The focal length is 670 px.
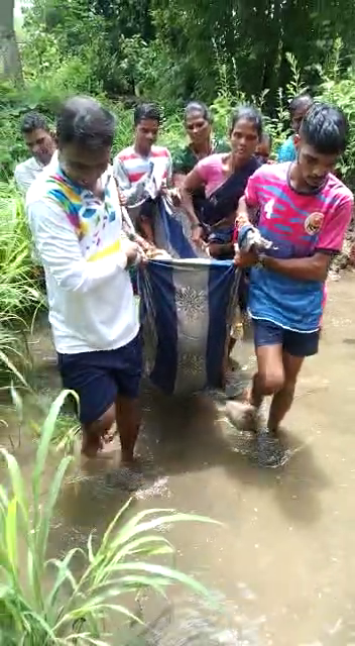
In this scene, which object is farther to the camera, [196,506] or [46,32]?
[46,32]

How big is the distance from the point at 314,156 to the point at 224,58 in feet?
21.4

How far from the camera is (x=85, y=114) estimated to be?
85.0 inches

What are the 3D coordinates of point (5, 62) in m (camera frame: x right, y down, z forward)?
(-2.22, -3.37, 8.69)

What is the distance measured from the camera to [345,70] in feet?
25.6

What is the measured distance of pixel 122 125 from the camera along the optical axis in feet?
24.6

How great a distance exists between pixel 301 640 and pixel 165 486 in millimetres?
967

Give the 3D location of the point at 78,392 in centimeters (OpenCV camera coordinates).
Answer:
(-38, 27, 259)

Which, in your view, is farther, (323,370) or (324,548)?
(323,370)

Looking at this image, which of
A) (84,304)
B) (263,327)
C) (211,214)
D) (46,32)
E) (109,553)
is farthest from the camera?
(46,32)

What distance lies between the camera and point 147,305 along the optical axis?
3.25 m

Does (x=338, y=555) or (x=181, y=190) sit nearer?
(x=338, y=555)

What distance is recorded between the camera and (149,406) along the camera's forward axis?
364 cm

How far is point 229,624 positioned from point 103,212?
149 cm

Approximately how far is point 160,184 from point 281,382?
1600mm

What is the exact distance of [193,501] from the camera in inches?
115

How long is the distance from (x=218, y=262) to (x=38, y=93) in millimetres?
5937

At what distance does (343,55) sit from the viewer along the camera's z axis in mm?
7898

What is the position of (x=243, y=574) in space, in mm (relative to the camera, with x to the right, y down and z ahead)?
(246, 938, 2508)

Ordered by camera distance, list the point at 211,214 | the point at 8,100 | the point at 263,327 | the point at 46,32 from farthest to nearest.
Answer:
the point at 46,32, the point at 8,100, the point at 211,214, the point at 263,327

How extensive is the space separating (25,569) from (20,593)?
48 centimetres

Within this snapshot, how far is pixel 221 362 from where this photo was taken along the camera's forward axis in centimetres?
326

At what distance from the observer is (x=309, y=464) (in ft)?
10.4
